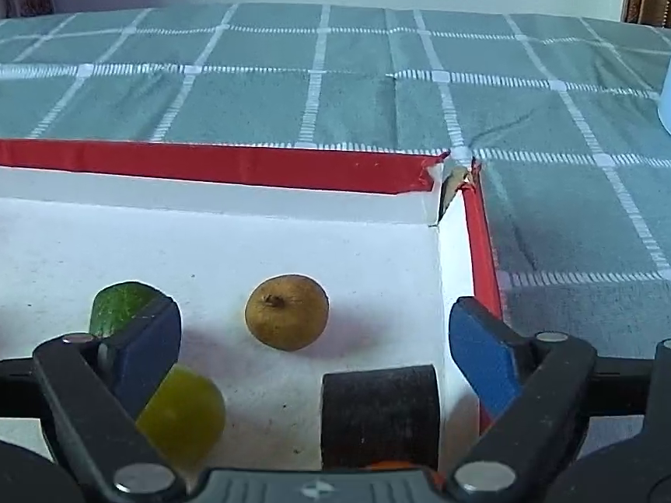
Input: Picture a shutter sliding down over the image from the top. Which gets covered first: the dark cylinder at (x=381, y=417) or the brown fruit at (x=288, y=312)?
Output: the brown fruit
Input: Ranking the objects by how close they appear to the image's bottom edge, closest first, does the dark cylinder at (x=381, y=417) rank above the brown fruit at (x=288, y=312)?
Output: yes
